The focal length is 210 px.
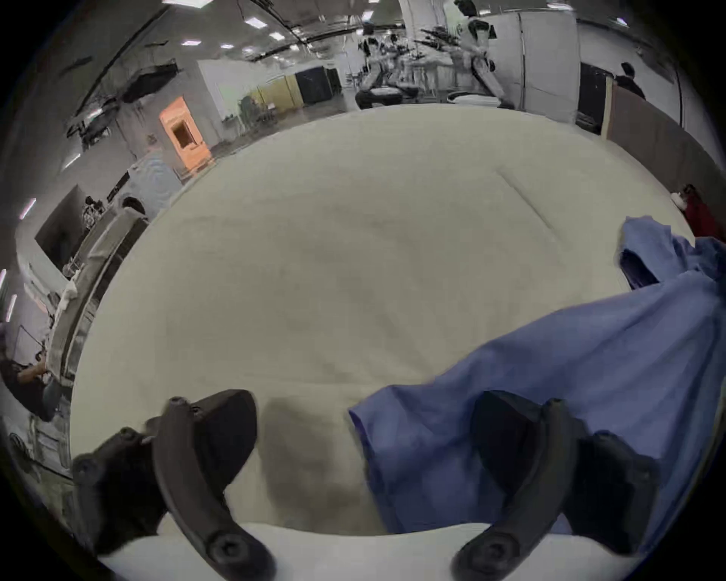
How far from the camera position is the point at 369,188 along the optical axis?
7.90 inches

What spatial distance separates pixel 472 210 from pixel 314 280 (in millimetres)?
141

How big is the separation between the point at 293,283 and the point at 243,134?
6898mm

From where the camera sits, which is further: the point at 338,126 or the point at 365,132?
the point at 338,126

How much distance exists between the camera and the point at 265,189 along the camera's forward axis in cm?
26.0

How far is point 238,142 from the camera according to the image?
391.3 cm

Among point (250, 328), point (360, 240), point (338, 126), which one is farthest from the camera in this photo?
point (338, 126)

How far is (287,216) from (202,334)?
136mm

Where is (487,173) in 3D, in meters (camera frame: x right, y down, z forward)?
(0.139, -0.132, 0.192)

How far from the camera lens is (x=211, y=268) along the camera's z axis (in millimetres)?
181

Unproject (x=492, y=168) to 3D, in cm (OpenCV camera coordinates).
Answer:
(15.1, -14.3, 19.6)

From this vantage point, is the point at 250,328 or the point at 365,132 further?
the point at 365,132

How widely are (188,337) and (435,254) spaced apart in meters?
0.206

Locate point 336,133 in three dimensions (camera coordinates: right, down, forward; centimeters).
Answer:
(-5.7, -34.0, 38.0)

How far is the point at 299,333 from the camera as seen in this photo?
12.5 centimetres

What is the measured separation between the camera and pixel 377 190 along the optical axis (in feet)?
0.642

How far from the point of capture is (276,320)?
0.134 metres

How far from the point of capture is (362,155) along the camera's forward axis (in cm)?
26.0

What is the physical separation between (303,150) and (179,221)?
283 mm

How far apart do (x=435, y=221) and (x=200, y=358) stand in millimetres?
210

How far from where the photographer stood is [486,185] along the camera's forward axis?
179 millimetres

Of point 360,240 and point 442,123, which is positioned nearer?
point 360,240

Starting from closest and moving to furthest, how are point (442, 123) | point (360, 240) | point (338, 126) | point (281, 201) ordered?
point (360, 240) < point (281, 201) < point (442, 123) < point (338, 126)
